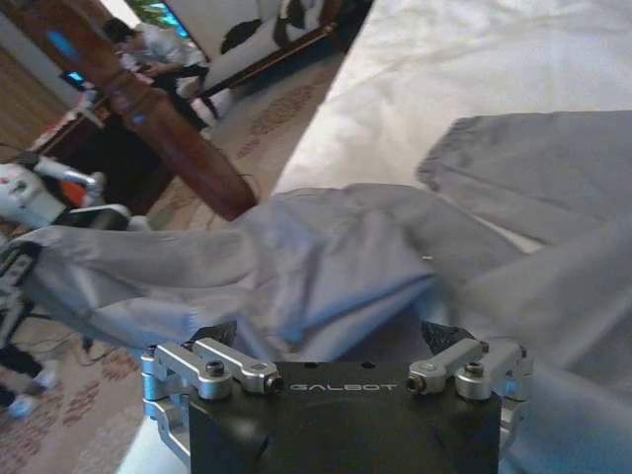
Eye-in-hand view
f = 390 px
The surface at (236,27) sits 3.70 m from the camera.
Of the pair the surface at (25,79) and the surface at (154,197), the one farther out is the surface at (25,79).
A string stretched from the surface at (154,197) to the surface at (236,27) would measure 1.88 m.
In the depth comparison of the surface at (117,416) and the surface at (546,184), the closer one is the surface at (546,184).
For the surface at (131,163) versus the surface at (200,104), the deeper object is the surface at (200,104).
